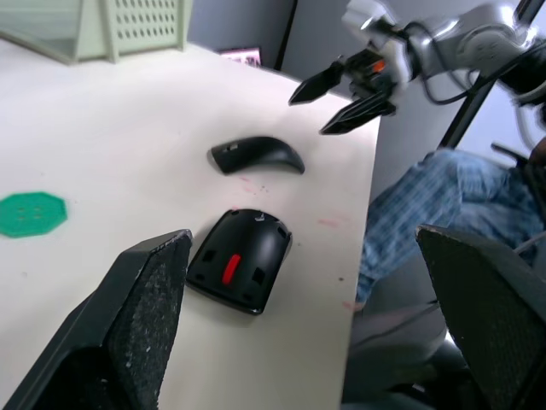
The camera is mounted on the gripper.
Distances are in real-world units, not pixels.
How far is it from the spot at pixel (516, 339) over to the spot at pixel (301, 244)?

9.1 in

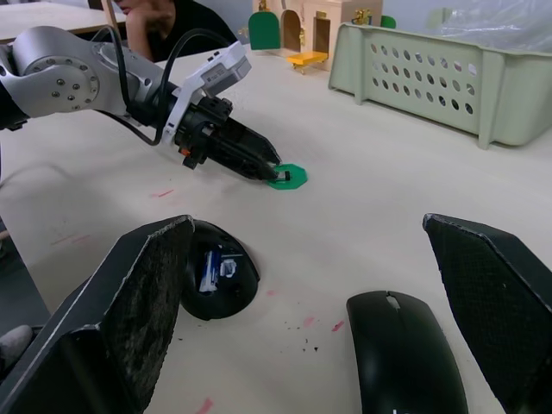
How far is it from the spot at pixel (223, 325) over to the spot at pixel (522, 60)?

15.4 in

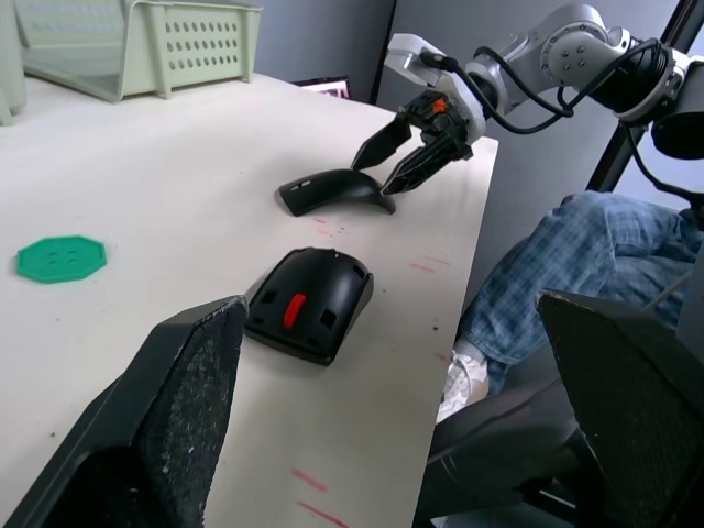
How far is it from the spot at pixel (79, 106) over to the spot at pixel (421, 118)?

15.6 in

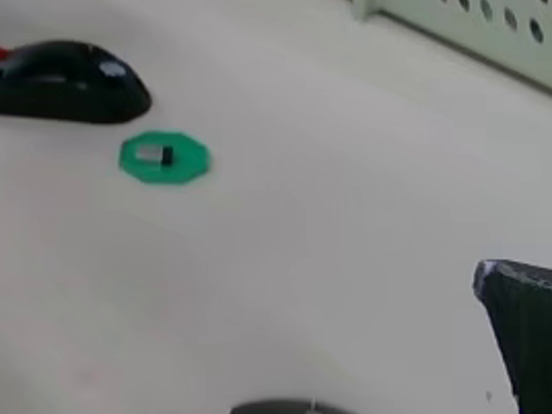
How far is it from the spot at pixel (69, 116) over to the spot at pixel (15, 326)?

6.5 in

